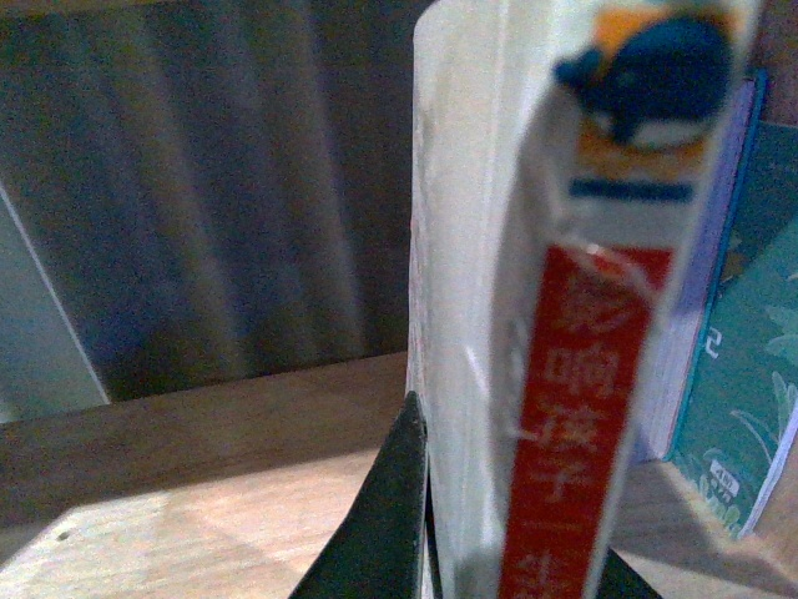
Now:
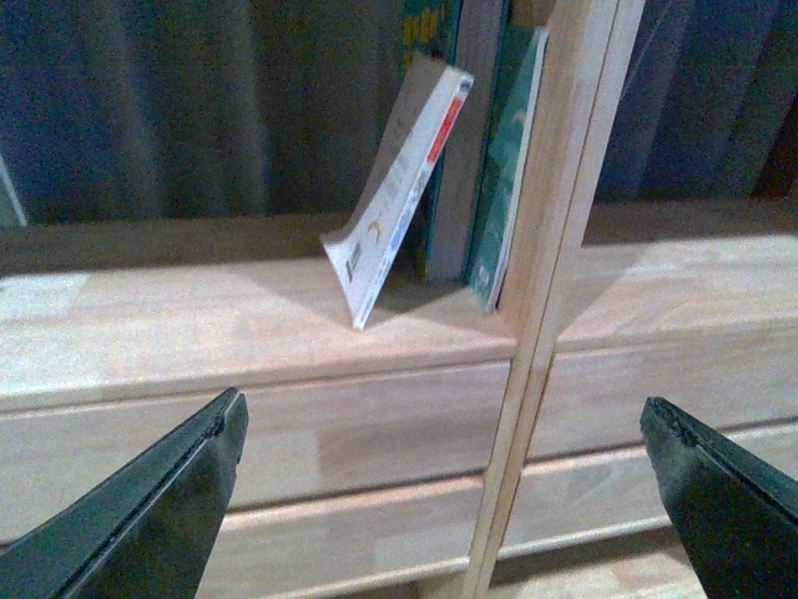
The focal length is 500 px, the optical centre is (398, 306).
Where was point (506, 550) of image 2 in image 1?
out of view
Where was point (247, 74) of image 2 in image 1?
[331, 194]
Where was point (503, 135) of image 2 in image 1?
[763, 291]
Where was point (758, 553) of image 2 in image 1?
on the gripper
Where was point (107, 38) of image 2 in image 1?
[172, 181]
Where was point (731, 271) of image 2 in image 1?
out of view
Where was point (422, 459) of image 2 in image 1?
out of view
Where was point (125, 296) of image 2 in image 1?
[215, 539]
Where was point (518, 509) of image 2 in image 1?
out of view
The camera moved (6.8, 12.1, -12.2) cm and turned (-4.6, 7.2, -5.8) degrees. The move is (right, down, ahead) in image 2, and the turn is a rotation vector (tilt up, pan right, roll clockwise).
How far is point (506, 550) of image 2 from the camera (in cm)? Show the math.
Match in image 1: out of view, so can't triangulate
Depth ≈ 58.2 cm
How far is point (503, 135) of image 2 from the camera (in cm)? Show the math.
Match in image 1: (763, 291)
Lens distortion: small
Corrected for the turn = (763, 291) rotated by (4.6, -7.2, 5.8) degrees = (677, 285)
Disparity in x = 677 − 503 = 174 px
Pixels from centre = 677 − 398 = 279 px
Depth = (focal length × move right − pixels from centre × move ahead) ÷ disparity = (500 × 6.8 − 279 × (-12.2)) ÷ 174 = (3400 − (-3403.8)) ÷ 174 = 6803.8 ÷ 174 = 39.1 cm
